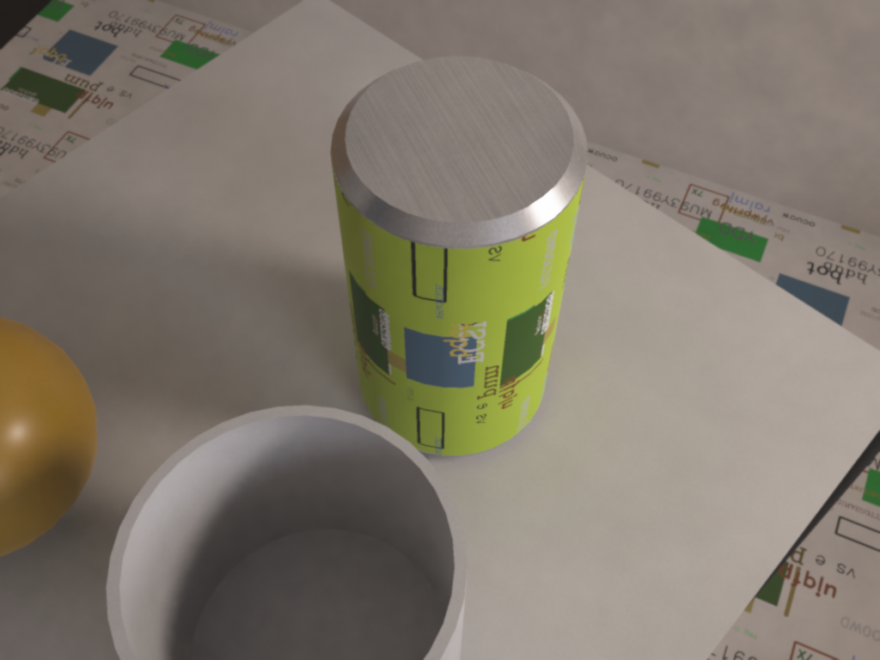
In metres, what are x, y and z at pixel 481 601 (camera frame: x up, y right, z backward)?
(-0.085, 0.013, -0.306)

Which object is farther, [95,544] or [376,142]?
[95,544]

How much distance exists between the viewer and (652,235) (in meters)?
0.386

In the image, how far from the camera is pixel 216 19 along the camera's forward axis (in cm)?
122.1

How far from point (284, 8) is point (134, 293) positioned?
0.868m

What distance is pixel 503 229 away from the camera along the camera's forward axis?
23.4 cm

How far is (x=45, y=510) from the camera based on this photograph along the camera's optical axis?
11.22 inches

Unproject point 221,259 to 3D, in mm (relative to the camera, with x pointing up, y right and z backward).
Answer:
(27, -85, -379)

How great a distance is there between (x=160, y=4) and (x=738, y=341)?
3.533 feet

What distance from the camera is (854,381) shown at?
35.0cm

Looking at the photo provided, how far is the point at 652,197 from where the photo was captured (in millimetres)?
1066

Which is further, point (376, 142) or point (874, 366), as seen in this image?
point (874, 366)

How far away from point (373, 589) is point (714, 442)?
0.127 meters

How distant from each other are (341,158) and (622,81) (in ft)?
2.740

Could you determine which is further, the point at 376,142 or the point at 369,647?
the point at 369,647

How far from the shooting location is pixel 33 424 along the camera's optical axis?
27.5 cm

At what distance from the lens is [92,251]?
381 mm
